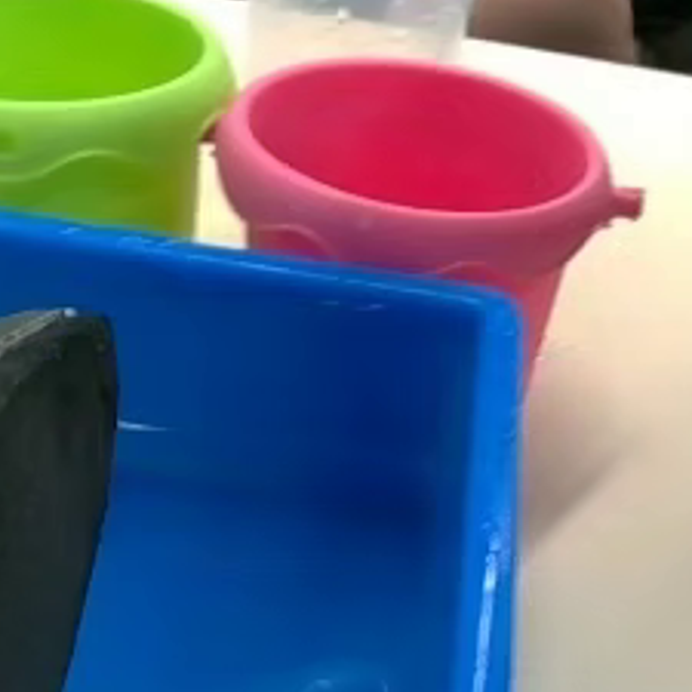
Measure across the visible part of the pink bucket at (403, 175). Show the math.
Actual size ≈ 10.5 cm
Edge pixels: (236, 100), (576, 253)
Apparent size = √((576 − 236)² + (253 − 100)²) = 373 px
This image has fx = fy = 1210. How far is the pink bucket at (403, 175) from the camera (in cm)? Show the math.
Distance from the camera = focal length × actual size ÷ apparent size = 1210 × 10.5 ÷ 373 = 34.1 cm
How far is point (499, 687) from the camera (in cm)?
20.2
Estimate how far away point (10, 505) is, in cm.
7.2
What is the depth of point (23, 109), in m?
0.311
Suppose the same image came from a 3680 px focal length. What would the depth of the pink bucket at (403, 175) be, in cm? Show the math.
Distance from the camera = focal length × actual size ÷ apparent size = 3680 × 10.5 ÷ 373 = 103.6 cm
